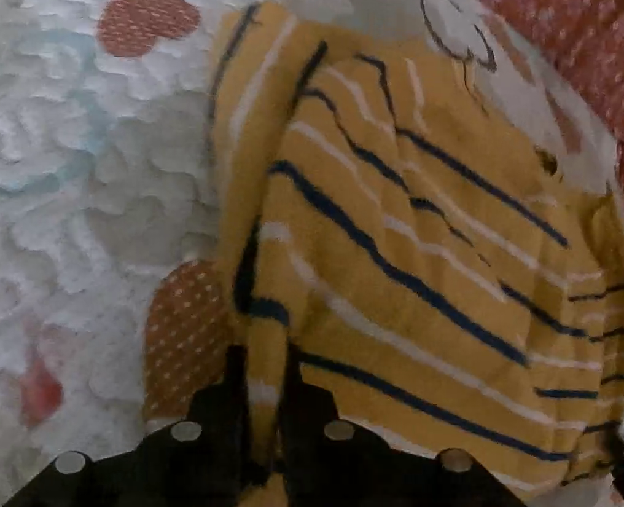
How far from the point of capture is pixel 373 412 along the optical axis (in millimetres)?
132

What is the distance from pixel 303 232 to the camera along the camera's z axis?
12.2 cm

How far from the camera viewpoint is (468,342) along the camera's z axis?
0.148 meters

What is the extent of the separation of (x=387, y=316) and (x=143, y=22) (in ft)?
0.615

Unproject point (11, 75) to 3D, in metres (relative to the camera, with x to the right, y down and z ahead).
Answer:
(-0.135, -0.085, 0.120)

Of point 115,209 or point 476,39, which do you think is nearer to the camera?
point 115,209

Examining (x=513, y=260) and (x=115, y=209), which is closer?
(x=115, y=209)

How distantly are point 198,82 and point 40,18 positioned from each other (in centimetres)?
9.9

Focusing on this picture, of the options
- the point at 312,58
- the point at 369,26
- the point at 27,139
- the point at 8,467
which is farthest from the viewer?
the point at 369,26

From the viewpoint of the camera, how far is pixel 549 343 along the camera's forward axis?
0.574 ft

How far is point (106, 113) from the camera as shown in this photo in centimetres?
14.0

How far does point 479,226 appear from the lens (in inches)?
6.92

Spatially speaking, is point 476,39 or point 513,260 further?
point 476,39

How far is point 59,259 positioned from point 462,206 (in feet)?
0.584

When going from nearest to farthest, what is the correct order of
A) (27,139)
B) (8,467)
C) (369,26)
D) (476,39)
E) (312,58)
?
(8,467), (27,139), (312,58), (369,26), (476,39)

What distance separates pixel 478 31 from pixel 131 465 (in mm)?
447

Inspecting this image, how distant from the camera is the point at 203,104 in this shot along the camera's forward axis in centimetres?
16.2

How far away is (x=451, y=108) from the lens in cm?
19.3

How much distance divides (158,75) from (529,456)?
10.52 inches

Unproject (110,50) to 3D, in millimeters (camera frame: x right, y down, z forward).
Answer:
(-95, -101, 148)

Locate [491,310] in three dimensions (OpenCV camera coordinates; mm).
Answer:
(82, 25, 156)

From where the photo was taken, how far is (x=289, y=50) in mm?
153

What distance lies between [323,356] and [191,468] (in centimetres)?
7.0
